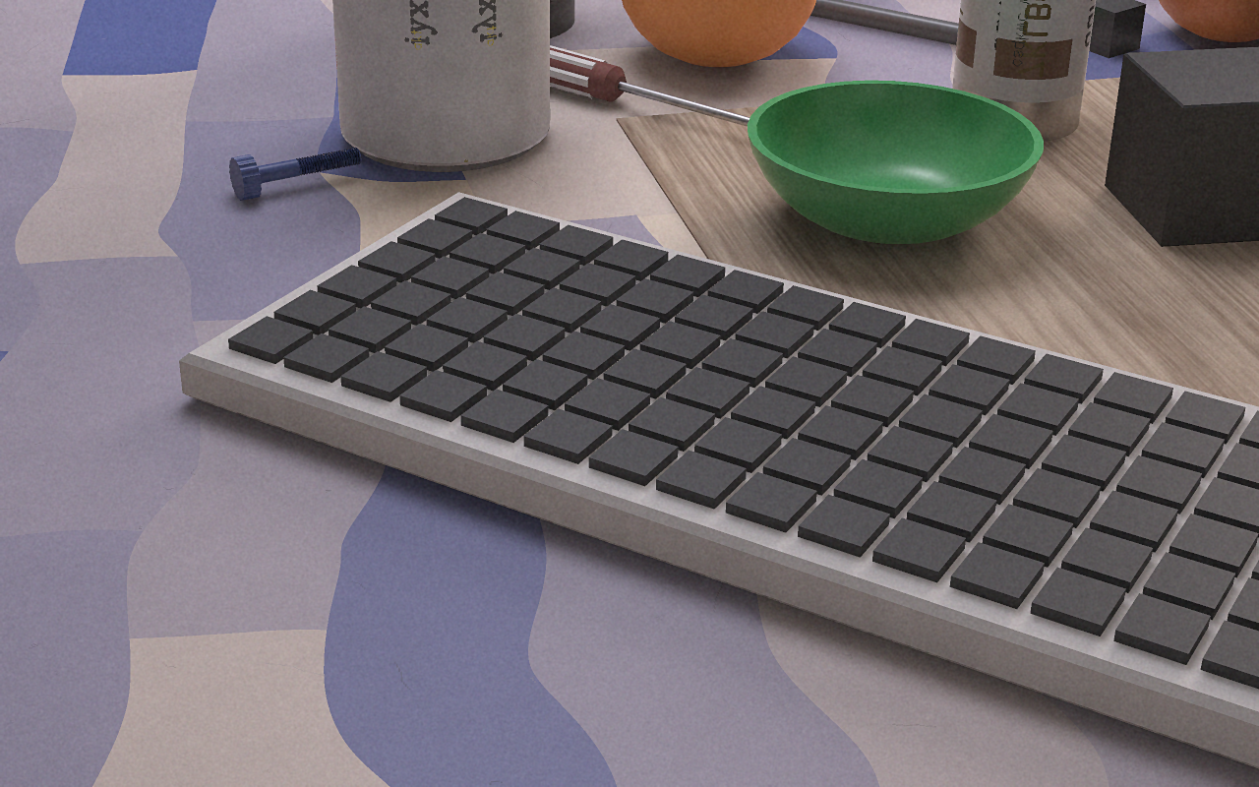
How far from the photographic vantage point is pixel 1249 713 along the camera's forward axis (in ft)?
1.348

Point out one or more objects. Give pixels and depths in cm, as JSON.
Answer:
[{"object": "bowl", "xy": [893, 155], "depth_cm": 67.6}, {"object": "keyboard", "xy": [794, 451], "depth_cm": 49.1}]

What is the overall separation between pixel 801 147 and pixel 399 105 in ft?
0.442

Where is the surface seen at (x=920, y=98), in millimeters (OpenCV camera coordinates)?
(98, -100, 676)

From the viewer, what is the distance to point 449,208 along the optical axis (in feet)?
2.011

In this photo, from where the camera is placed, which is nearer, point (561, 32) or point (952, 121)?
point (952, 121)

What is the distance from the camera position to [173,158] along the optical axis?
68.8 centimetres

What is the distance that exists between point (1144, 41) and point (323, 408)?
1.426ft

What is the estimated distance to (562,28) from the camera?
2.635 ft

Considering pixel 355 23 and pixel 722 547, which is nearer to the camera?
pixel 722 547

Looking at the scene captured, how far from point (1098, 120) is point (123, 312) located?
1.175 feet

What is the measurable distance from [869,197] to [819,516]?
0.164 m

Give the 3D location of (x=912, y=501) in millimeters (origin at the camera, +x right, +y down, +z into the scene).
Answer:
(68, 26, 478)

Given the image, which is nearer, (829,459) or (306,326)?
(829,459)

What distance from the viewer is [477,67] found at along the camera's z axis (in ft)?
2.170

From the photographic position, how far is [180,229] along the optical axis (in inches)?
25.13

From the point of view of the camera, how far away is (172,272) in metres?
0.611

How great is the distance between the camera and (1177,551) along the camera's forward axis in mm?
457
